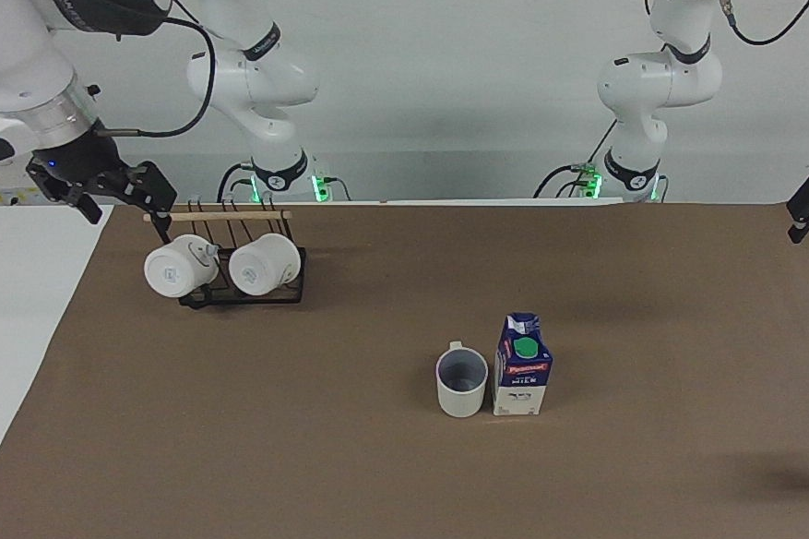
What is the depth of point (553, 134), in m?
1.859
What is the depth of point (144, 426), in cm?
92.8
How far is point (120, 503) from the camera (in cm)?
85.7
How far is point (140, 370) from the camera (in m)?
0.991
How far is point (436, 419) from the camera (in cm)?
94.6
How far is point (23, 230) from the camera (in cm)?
117.7
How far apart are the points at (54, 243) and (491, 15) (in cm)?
119.2
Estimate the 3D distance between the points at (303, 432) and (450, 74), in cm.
119.1
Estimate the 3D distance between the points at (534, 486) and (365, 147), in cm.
134.2
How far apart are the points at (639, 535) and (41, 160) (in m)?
0.891
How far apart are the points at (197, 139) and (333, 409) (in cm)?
128.4
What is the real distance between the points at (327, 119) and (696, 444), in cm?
142.4
